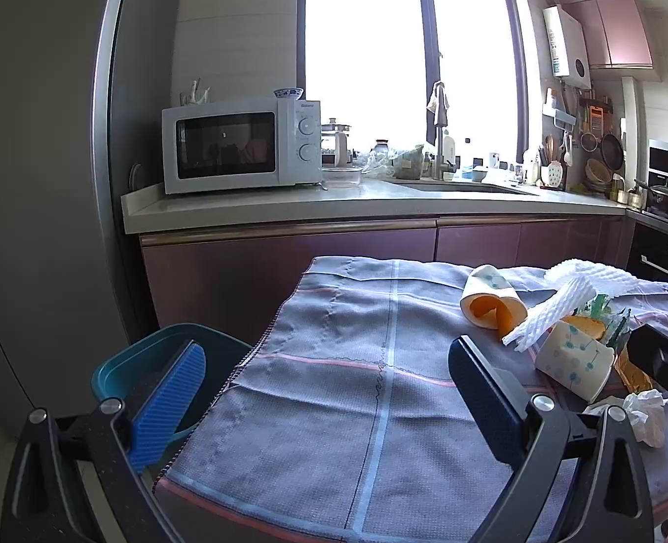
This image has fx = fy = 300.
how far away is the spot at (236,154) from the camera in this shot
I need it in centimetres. Approximately 73.3 centimeters
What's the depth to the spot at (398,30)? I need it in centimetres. Approximately 111.1 centimeters
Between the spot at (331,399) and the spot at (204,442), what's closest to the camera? The spot at (204,442)
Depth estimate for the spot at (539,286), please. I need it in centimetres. Approximately 39.3 centimeters
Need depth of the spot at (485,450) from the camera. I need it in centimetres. Approximately 17.0 centimeters
